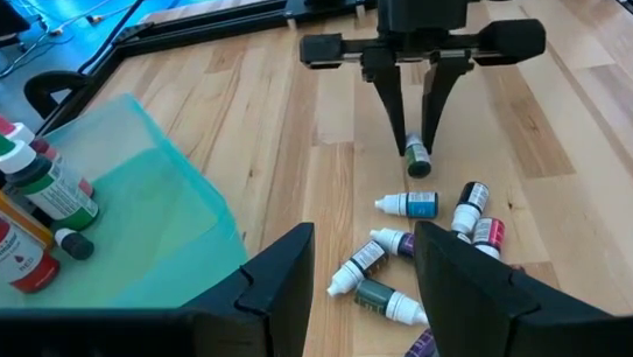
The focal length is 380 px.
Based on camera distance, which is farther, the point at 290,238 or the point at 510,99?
the point at 510,99

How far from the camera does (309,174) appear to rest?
1.167 ft

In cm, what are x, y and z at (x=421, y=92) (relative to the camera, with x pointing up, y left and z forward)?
(9.2, -11.3, 39.9)

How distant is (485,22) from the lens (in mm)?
468

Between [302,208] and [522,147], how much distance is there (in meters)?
0.196

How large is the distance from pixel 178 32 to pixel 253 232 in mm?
465

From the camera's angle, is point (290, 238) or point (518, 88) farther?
point (518, 88)

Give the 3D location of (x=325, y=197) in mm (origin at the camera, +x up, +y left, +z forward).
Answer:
(-17, -9, 331)

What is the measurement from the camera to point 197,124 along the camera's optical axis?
461mm

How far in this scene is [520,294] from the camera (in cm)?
6.3

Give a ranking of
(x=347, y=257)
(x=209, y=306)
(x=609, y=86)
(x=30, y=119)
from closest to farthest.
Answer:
(x=209, y=306), (x=347, y=257), (x=609, y=86), (x=30, y=119)

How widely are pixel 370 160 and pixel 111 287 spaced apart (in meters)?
0.246

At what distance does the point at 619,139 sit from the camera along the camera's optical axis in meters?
0.296

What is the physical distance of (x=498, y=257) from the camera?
9.49 inches

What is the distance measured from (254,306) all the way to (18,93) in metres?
3.554

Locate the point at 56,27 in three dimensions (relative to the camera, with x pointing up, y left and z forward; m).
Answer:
(1.399, 2.405, 3.555)

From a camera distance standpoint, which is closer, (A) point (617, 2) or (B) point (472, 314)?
(B) point (472, 314)

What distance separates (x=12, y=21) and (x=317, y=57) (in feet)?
13.515

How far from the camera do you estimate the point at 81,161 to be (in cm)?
41.9

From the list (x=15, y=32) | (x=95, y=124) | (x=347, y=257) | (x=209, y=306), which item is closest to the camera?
(x=209, y=306)

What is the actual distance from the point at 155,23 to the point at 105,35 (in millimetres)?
3081

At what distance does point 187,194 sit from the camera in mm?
375

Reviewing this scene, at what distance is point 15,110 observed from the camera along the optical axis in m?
2.628
